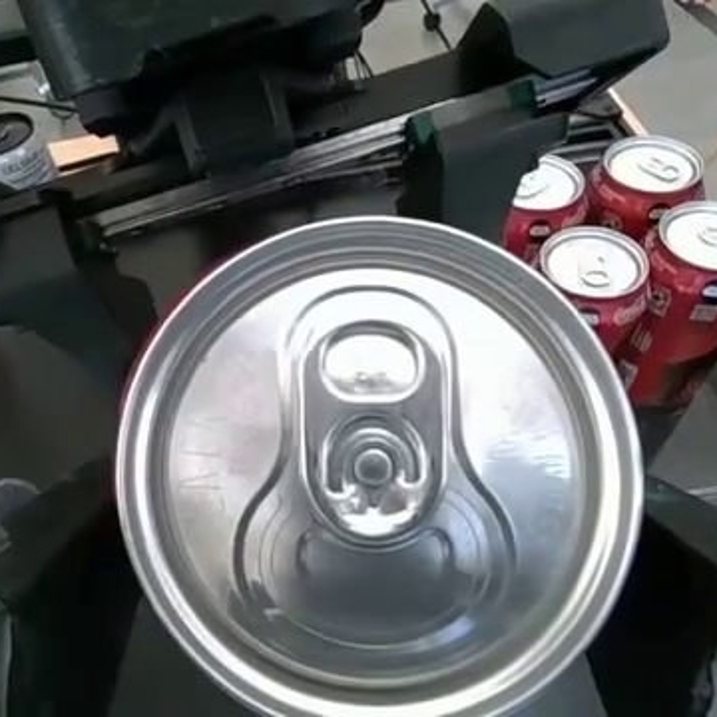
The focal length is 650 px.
The approach-axis offset between the TCP and the smooth red can at (708,245) is 0.25 metres.
The left-right offset of the smooth red can at (708,245) with respect to the end effector is 0.23 metres right.
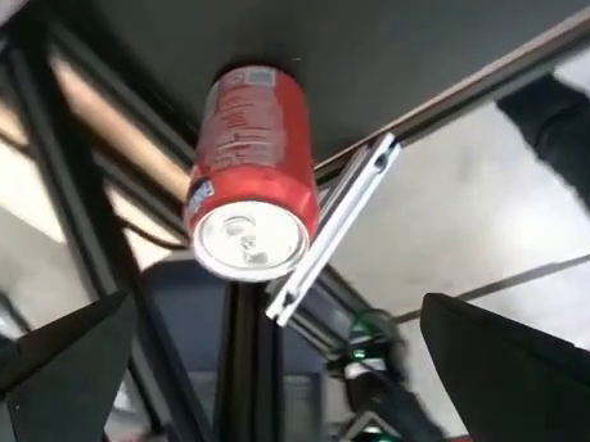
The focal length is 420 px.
The approach-axis offset between the TCP and the can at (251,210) is 0.09 metres.
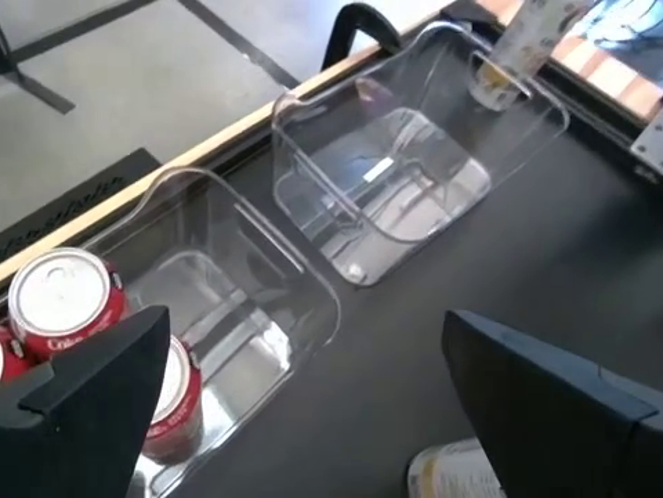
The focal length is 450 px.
The approach-axis offset between the TCP and the red can at (174,433) is 0.11 metres.
